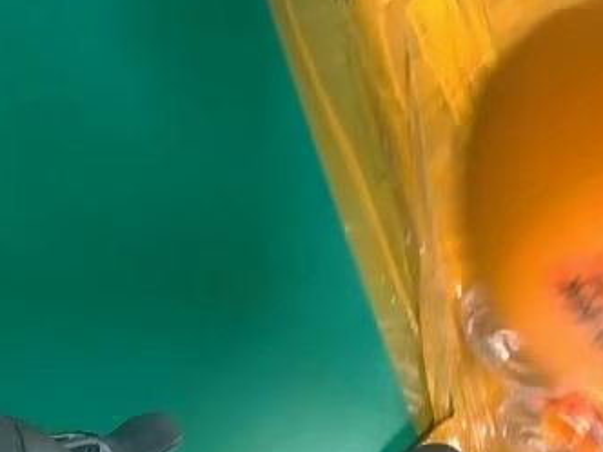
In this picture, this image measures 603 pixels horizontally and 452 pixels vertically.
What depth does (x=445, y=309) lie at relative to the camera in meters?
0.379

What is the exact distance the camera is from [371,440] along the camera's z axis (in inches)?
14.77

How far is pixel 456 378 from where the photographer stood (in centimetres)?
40.4

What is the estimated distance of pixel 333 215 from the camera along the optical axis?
0.320 m

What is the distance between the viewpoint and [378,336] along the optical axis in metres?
0.359

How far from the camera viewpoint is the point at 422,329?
37.4cm

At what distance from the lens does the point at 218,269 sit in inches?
11.15

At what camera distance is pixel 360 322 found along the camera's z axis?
349 mm
